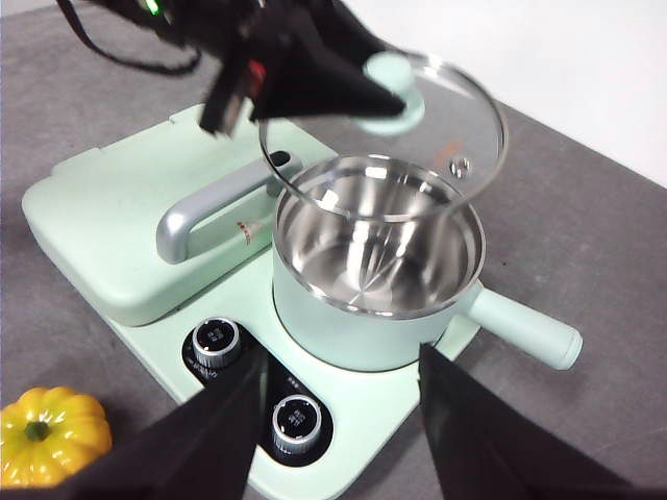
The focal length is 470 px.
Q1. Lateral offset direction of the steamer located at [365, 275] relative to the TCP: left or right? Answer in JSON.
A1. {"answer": "right"}

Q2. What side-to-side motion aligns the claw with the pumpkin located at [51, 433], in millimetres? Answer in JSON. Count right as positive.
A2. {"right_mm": -192}

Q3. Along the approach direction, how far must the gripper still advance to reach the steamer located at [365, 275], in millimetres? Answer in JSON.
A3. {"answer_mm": 237}

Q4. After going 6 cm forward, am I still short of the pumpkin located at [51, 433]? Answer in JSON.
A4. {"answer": true}

